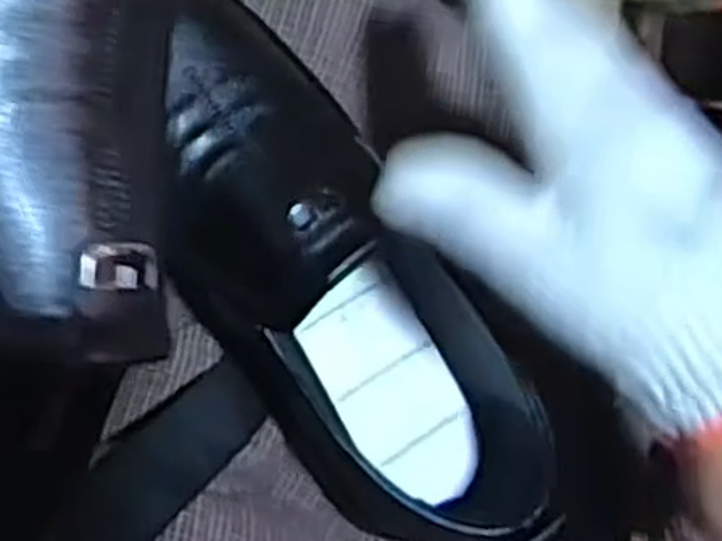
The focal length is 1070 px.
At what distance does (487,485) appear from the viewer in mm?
468

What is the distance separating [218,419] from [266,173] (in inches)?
4.04

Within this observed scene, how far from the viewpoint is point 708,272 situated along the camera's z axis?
348mm

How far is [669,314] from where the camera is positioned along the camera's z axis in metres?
0.347

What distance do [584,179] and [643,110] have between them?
3.6 centimetres

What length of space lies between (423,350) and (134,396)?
0.413ft

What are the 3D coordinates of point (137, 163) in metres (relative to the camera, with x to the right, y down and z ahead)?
(-0.061, -0.029, 0.284)

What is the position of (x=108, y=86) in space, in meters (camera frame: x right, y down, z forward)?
(-0.068, -0.050, 0.278)

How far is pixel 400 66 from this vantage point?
50.5 cm

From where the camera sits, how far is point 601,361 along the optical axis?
36.0 cm

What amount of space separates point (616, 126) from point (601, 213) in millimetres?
31

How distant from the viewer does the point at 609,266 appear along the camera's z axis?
34.8cm

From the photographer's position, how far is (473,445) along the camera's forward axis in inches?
18.78

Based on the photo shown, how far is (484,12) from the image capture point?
378 millimetres

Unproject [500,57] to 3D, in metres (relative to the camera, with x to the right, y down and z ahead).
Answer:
(0.047, -0.074, 0.370)

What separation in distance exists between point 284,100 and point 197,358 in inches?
4.48

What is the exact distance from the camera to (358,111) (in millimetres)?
492
